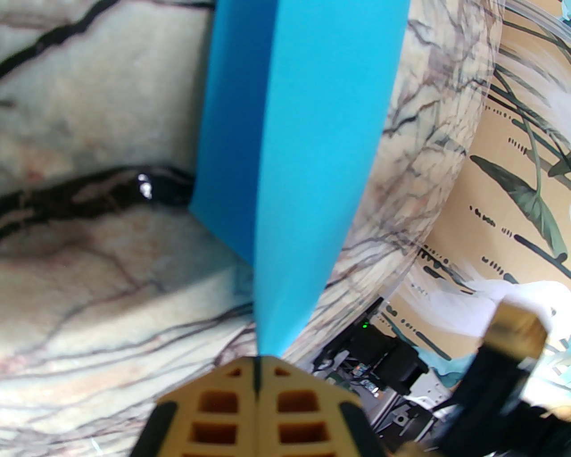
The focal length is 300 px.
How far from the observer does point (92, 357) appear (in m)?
0.084

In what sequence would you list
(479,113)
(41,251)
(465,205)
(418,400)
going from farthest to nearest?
(465,205), (479,113), (418,400), (41,251)

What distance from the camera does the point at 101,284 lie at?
73mm

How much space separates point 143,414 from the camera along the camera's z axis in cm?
13.6

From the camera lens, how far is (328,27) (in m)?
0.062

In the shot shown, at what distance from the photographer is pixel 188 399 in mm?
62

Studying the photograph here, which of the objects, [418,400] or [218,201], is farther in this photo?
[418,400]

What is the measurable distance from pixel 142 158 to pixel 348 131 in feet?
0.223

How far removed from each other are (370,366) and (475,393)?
0.992ft

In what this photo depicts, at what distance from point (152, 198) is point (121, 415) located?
5.18 inches

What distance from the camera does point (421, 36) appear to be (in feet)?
0.382

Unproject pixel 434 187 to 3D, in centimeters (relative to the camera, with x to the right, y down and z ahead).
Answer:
(23.3, -4.4, 33.9)

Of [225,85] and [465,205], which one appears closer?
[225,85]

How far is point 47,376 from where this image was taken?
0.072m

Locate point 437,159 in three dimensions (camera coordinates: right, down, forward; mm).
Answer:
(192, -66, 271)

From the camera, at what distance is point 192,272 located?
0.098 m

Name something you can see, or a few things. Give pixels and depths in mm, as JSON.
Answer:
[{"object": "paper", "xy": [304, 147], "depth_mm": 79}]

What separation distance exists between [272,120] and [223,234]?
0.035m
